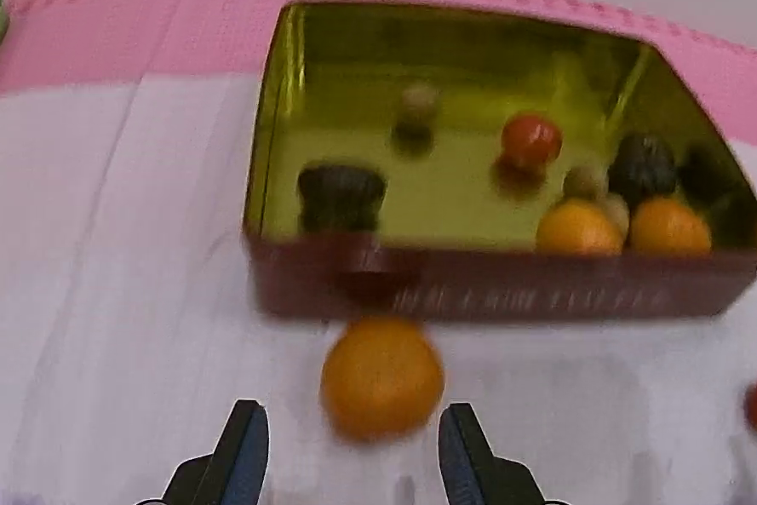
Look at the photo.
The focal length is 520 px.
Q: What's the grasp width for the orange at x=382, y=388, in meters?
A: 0.040 m
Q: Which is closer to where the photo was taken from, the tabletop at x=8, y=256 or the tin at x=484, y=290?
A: The tin
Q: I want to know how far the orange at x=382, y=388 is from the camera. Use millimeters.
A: 160 mm
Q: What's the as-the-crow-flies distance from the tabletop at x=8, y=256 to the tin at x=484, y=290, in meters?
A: 0.215 m
